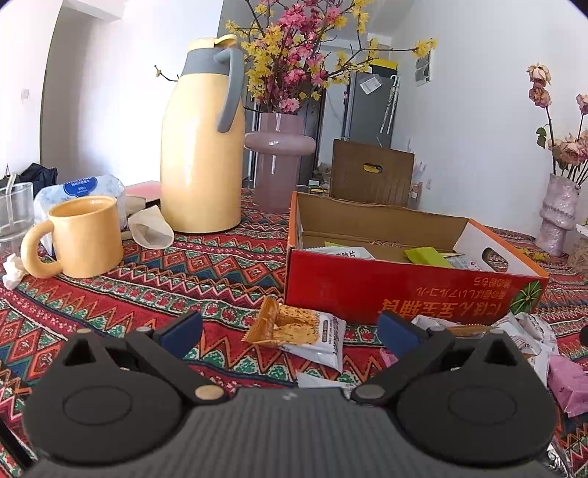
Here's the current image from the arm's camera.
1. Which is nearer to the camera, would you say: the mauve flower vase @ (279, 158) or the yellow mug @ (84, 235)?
The yellow mug
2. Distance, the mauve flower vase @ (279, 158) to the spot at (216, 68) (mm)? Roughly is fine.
222 mm
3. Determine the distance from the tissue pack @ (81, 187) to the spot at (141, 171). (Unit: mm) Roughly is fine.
2773 mm
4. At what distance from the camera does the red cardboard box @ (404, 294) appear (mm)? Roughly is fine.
227 mm
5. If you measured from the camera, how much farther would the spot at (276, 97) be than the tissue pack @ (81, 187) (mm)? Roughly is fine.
164 mm
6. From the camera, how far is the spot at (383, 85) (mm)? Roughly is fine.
2603 mm
